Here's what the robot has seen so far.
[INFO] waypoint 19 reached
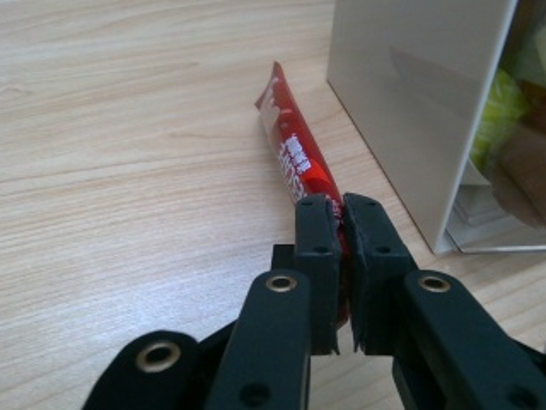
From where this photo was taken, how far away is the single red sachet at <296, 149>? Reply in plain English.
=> Looking through the camera, the single red sachet at <296, 149> is about 13.5 cm away.
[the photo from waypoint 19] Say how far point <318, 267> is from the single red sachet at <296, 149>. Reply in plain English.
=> The straight-line distance between point <318, 267> and the single red sachet at <296, 149> is 6.7 cm.
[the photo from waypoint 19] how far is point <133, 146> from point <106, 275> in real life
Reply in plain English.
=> Between point <106, 275> and point <133, 146>, the distance is 6.9 cm.
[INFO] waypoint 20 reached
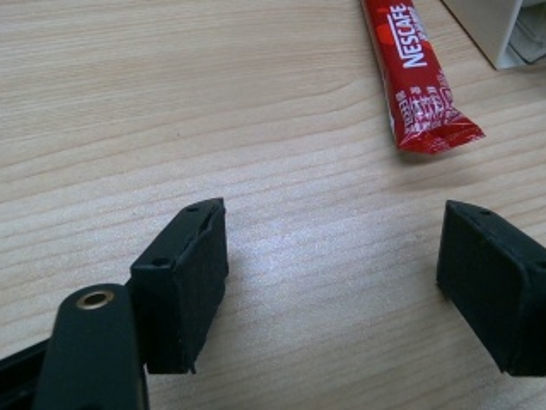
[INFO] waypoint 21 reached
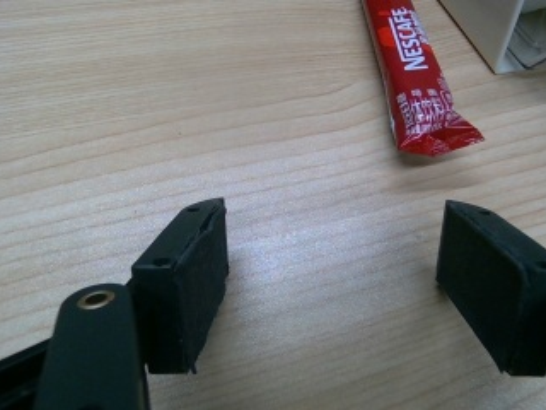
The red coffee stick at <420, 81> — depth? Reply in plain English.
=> The red coffee stick at <420, 81> has a depth from the camera of 12.7 cm.
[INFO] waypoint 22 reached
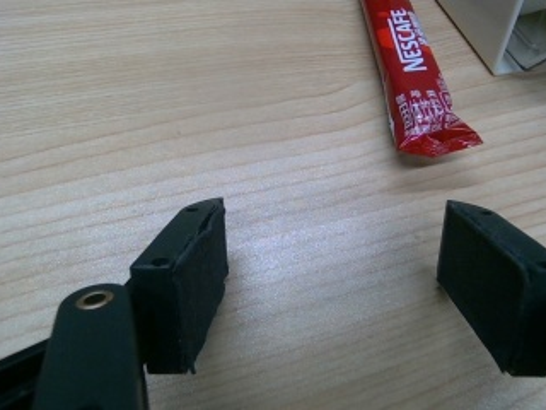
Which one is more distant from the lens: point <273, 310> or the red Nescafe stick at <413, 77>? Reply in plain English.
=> Out of point <273, 310> and the red Nescafe stick at <413, 77>, the one further from the camera is the red Nescafe stick at <413, 77>.
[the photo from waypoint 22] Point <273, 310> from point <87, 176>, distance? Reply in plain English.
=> Going straight from point <273, 310> to point <87, 176> covers 7.5 cm.
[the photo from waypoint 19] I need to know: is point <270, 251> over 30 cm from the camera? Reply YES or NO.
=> NO
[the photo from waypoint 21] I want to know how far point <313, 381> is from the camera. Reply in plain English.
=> As far as I can tell, point <313, 381> is 9.2 cm from the camera.
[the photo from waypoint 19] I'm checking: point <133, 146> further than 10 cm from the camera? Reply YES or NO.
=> YES
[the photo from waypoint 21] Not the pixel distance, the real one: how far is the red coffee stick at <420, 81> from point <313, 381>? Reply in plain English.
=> Going straight from the red coffee stick at <420, 81> to point <313, 381> covers 10.4 cm.
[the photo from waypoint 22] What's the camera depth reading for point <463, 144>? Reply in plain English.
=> Along the camera's viewing axis, point <463, 144> is 11.6 cm out.
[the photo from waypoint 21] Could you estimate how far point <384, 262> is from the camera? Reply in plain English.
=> Point <384, 262> is at a depth of 10.8 cm.
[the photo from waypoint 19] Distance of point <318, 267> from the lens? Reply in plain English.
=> The depth of point <318, 267> is 7.7 cm.
